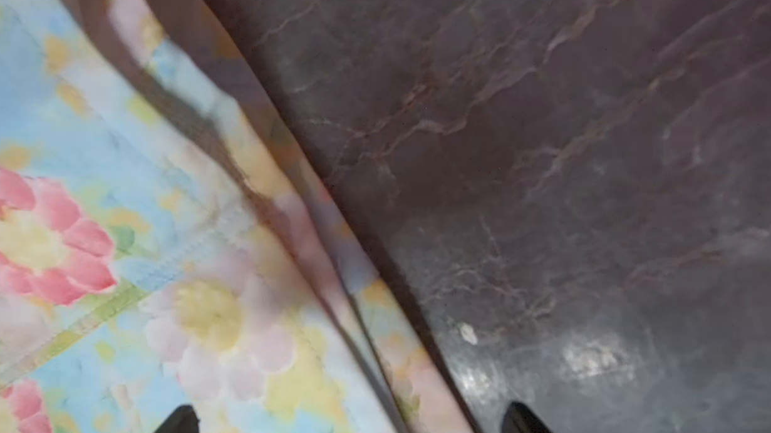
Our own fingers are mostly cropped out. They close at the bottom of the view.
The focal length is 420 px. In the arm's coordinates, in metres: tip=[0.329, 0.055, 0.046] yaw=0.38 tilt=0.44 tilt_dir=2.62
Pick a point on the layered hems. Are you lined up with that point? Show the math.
Layered hems: pixel (292, 217)
Spot straight below the gripper: (363, 373)
Offset right in the picture ≈ -0.019 m
Offset up in the picture ≈ 0.041 m
Picture right, in the arm's axes = (cos(yaw), sin(yaw)) = (cos(0.38), sin(0.38)) = (0.929, 0.371)
Picture up, in the arm's axes = (-sin(yaw), cos(yaw)) = (-0.371, 0.929)
Move = offset right × picture right + offset up × picture up = -0.019 × (0.929, 0.371) + 0.041 × (-0.371, 0.929) = (-0.033, 0.031) m
Goal = tip + move = (0.329, 0.055) + (-0.033, 0.031) = (0.296, 0.086) m
Length of the move = √((-0.033)² + 0.031²) = 0.045 m
Lined up (within 0.02 m)? 0.045 ≥ 0.02, so no
